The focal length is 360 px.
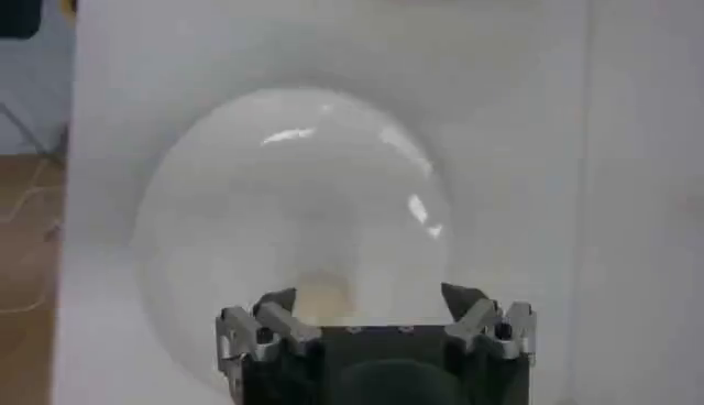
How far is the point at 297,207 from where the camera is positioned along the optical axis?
1.206 ft

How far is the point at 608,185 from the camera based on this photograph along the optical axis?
1.496 ft

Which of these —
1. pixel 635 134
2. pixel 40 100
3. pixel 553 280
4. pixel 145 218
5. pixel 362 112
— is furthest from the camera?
pixel 40 100

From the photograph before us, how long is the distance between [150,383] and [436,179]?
350mm

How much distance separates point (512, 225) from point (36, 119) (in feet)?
3.142

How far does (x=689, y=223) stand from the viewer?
37.1 cm

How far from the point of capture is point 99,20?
31.9 cm

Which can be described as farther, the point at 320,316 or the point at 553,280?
the point at 553,280

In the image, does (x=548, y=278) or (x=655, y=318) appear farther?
(x=548, y=278)

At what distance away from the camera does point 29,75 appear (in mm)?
737

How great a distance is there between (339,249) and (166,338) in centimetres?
18.2

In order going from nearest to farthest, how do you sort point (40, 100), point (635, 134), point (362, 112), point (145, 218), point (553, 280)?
1. point (145, 218)
2. point (362, 112)
3. point (635, 134)
4. point (553, 280)
5. point (40, 100)

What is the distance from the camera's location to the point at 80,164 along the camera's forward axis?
31.6 centimetres

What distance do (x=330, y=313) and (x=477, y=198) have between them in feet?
0.734

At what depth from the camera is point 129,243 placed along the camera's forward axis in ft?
1.074

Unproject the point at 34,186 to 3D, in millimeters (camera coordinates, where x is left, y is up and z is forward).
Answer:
(850, 56, 941)

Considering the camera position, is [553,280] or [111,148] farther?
[553,280]

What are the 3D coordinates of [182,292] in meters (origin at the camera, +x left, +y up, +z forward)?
(0.161, -0.079, 0.333)

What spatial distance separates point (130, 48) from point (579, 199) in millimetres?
557

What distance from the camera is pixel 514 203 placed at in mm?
457

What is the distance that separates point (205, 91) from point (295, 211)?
14.5cm

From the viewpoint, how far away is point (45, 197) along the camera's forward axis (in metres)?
0.946

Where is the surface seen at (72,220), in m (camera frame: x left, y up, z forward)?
(0.251, -0.012, 0.314)
